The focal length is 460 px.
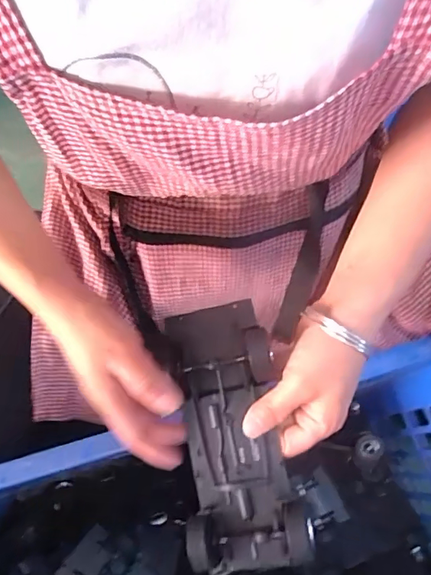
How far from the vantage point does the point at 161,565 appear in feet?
1.804

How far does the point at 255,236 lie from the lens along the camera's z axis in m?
0.430

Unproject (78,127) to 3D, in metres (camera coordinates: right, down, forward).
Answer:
(-0.079, -0.091, 0.270)

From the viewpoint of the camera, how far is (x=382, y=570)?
1.936 feet

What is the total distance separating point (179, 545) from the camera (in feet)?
1.878

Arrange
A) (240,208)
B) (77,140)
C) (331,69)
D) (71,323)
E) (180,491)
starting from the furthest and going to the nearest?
1. (180,491)
2. (240,208)
3. (71,323)
4. (77,140)
5. (331,69)

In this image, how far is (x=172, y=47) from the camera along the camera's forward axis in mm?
225

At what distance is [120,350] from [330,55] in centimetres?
20.5

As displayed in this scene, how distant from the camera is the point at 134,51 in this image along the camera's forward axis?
0.741 feet

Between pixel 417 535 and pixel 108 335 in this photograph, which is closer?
pixel 108 335

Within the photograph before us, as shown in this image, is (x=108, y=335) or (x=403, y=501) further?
(x=403, y=501)

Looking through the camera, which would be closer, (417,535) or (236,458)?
(236,458)

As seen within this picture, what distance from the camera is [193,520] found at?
321 mm

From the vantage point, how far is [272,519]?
32.3 cm

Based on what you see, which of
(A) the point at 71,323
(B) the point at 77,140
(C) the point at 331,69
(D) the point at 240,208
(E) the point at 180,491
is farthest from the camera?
(E) the point at 180,491

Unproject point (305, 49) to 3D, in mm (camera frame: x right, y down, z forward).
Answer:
(41, -108, 227)

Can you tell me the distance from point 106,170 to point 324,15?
0.510 feet

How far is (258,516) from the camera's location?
327mm

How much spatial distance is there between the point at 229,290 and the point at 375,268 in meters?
0.175

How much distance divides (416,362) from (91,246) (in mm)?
375

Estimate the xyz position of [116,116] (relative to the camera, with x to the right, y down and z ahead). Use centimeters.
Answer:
(-5.3, -8.9, 25.0)

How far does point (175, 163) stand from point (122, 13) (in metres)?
0.081
